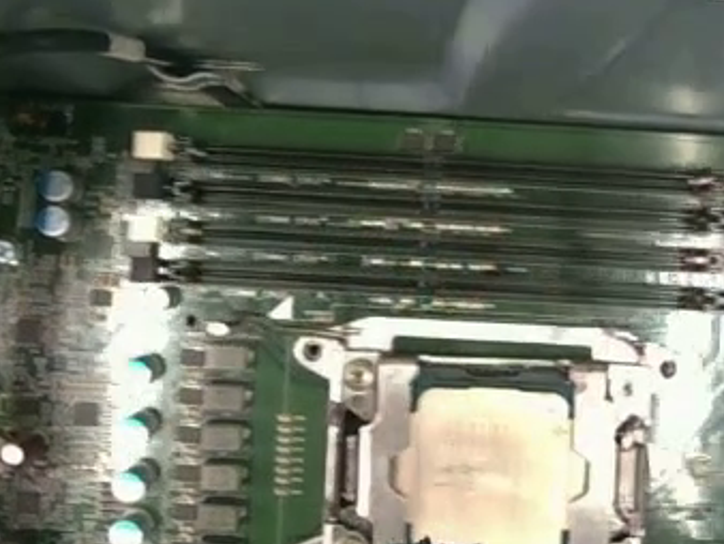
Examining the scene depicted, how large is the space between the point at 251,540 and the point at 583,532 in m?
0.09

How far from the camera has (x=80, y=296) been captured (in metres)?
0.23

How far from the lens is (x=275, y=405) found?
0.23 m

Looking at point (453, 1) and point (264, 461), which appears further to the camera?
point (264, 461)

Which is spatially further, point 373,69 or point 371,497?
point 371,497

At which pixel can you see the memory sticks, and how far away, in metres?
[450, 215], 0.223 metres

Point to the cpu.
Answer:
(493, 463)

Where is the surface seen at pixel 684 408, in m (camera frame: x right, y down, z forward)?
(0.087, 0.036, 0.225)

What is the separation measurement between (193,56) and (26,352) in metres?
0.09

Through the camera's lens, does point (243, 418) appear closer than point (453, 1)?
No

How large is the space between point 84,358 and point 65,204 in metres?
0.04

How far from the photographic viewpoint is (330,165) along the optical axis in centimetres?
22.4

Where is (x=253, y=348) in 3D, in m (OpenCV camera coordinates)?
(-0.028, 0.020, 0.225)

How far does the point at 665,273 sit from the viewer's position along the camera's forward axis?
8.76 inches

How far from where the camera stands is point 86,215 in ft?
0.74

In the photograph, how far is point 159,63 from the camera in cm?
18.6

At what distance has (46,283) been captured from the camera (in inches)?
8.90

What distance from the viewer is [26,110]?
0.737 feet

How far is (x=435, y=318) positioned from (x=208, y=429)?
0.07m
